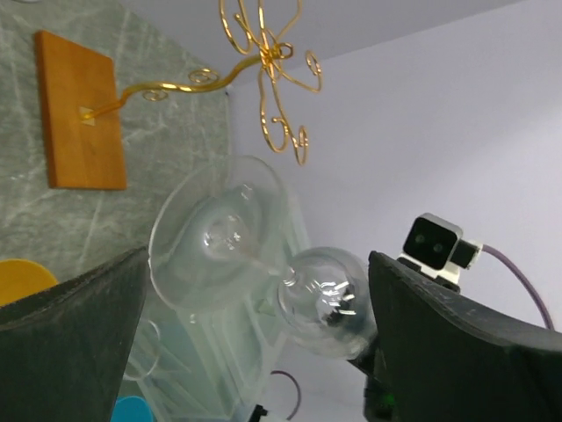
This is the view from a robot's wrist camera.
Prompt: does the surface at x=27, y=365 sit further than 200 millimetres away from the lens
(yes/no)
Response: No.

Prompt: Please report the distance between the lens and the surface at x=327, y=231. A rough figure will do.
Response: 902 millimetres.

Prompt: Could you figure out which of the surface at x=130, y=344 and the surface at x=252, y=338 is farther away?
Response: The surface at x=252, y=338.

